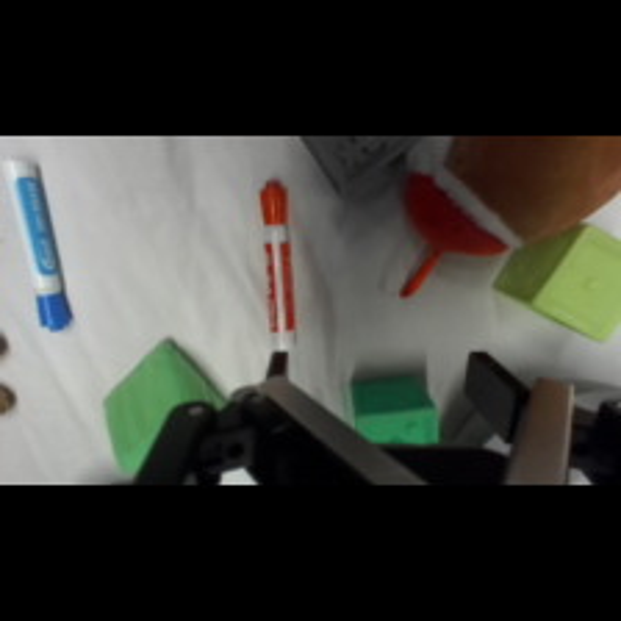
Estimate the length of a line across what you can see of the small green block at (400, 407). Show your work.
True size ≈ 5.3 cm
Edges: (353, 407), (433, 407)
Size in pixels = 433 - 353 = 80 px
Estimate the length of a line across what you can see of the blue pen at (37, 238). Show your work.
True size ≈ 12.1 cm
Edges: (20, 161), (58, 329)
Size in pixels = √((58 - 20)² + (329 - 161)²) = 172 px
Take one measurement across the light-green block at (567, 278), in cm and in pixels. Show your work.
True size ≈ 5.3 cm
Edges: (550, 316), (593, 226)
Size in pixels = √((593 - 550)² + (316 - 226)²) = 100 px
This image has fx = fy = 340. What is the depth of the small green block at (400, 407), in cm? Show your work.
Distance = focal length · true size / size in pixels = 340 · 5.3 / 80 = 22.5 cm
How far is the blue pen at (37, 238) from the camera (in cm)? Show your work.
Distance = focal length · true size / size in pixels = 340 · 12.1 / 172 = 23.9 cm
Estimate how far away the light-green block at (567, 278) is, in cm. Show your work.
Distance = focal length · true size / size in pixels = 340 · 5.3 / 100 = 18.0 cm
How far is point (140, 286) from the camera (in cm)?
25.8
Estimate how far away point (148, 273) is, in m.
0.256
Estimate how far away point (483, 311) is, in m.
0.254
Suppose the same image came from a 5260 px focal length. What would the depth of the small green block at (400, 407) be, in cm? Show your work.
Distance = focal length · true size / size in pixels = 5260 · 5.3 / 80 = 348.5 cm
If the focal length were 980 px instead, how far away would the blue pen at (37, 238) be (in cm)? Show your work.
Distance = focal length · true size / size in pixels = 980 · 12.1 / 172 = 68.9 cm
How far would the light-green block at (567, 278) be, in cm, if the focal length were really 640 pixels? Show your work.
Distance = focal length · true size / size in pixels = 640 · 5.3 / 100 = 33.9 cm
